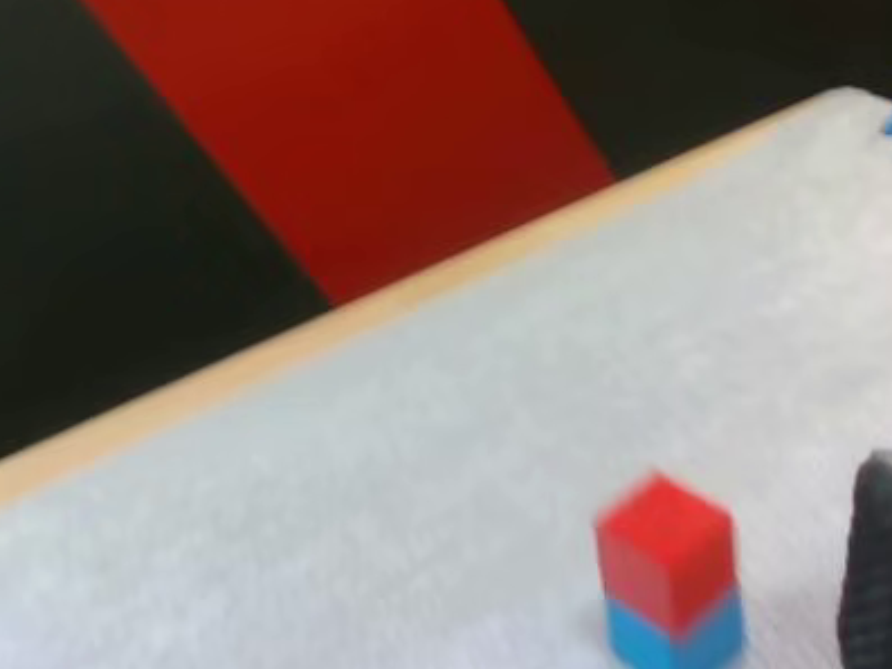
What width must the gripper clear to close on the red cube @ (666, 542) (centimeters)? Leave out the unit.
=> 5.7
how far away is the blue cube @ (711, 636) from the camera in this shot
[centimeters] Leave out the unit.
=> 54.9
